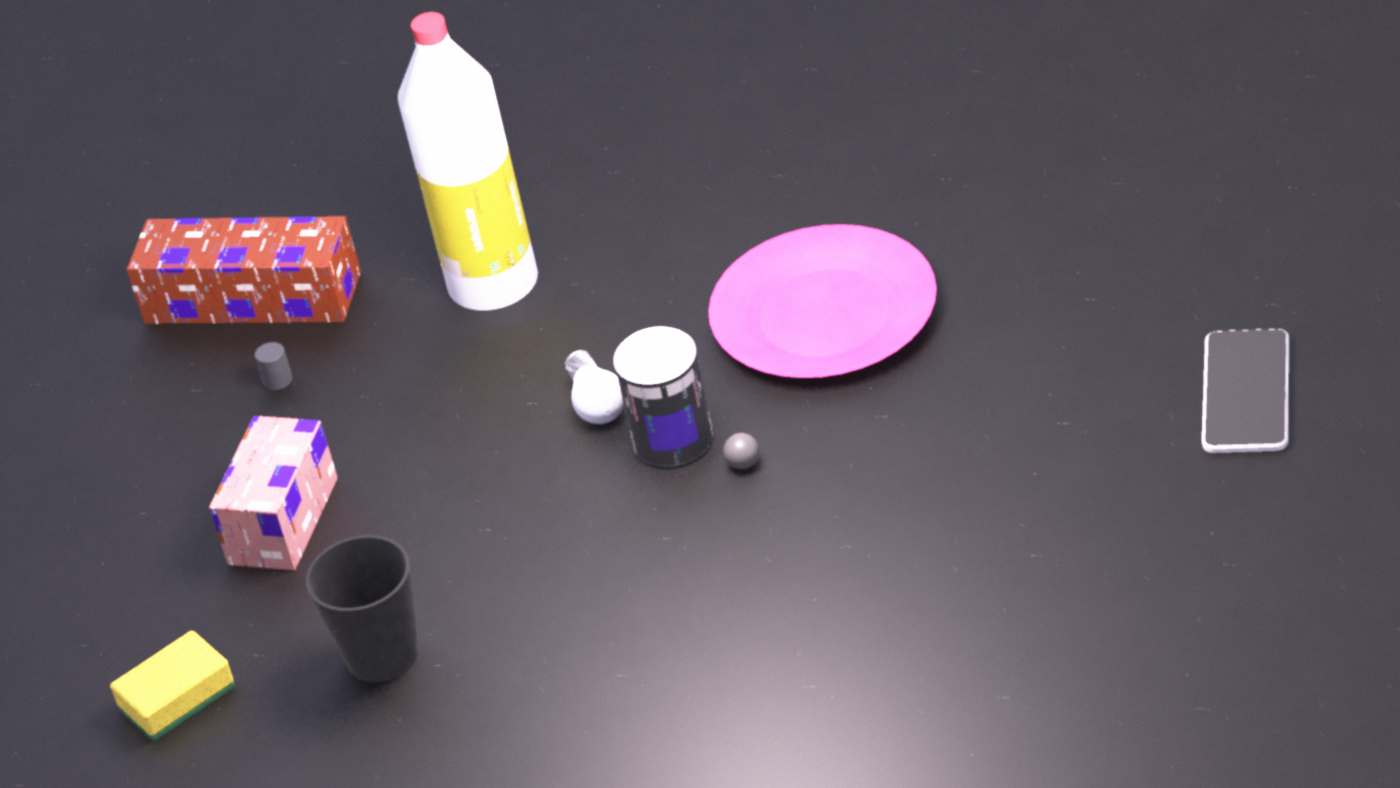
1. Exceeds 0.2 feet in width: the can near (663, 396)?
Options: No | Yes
Yes
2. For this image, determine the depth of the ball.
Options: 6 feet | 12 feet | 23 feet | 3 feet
12 feet
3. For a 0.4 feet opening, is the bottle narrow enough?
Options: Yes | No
Yes
